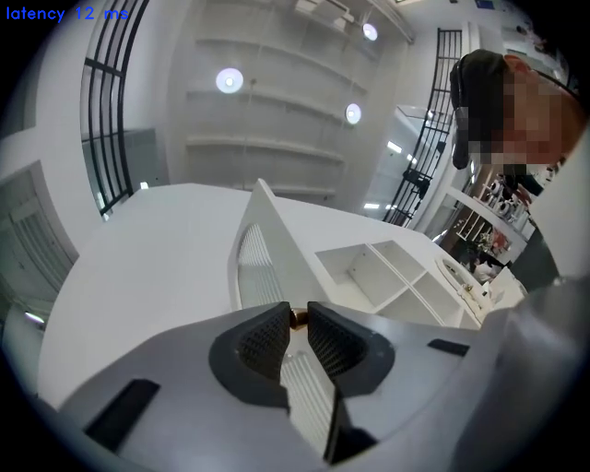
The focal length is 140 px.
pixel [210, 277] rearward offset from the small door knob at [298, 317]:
514 millimetres
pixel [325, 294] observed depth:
124 millimetres
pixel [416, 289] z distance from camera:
667 millimetres
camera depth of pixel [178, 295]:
494 millimetres
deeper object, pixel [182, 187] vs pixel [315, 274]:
pixel [182, 187]
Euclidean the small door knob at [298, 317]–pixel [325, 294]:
35 millimetres
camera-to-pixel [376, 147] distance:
3975 millimetres
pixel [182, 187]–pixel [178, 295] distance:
1632 millimetres
